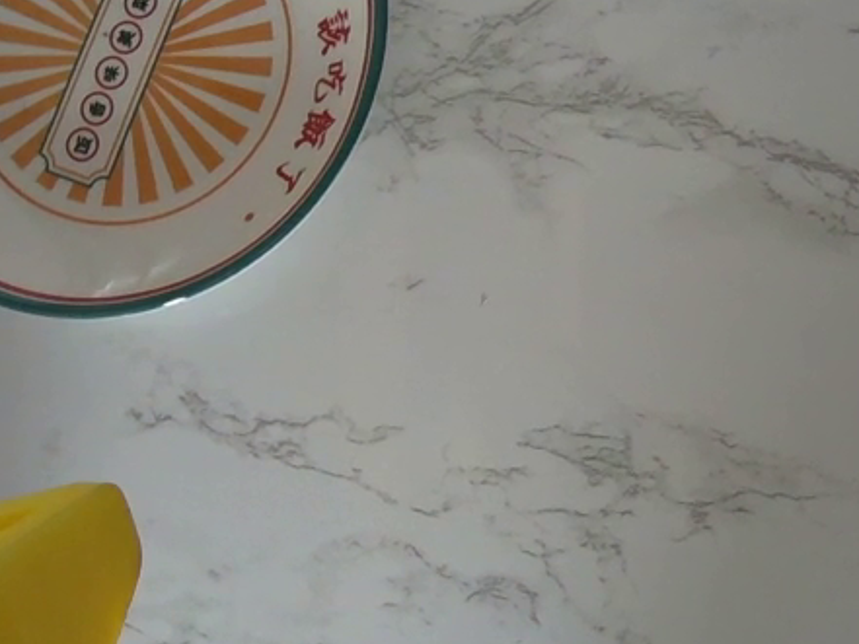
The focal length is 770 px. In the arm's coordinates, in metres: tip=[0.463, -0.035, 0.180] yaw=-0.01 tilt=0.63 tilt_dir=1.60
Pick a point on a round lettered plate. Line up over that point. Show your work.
Round lettered plate: pixel (139, 16)
Going straight down, the gripper lands at: (537, 438)
Gap right in the picture: about -0.147 m
Gap up in the picture: about 0.153 m
Picture right, in the arm's axes = (cos(yaw), sin(yaw)) = (cos(-0.01), sin(-0.01)) = (1.000, -0.010)
Picture up, in the arm's axes = (-sin(yaw), cos(yaw)) = (0.010, 1.000)
Move = gap right * picture right + gap up * picture up = -0.147 * (1.000, -0.010) + 0.153 * (0.010, 1.000) = (-0.145, 0.154) m
Goal = tip + move = (0.463, -0.035) + (-0.145, 0.154) = (0.318, 0.119) m
Length of the move = sqrt((-0.145)^2 + 0.154^2) = 0.212 m
Lined up already (within 0.02 m)? 0.212 >= 0.02, so no
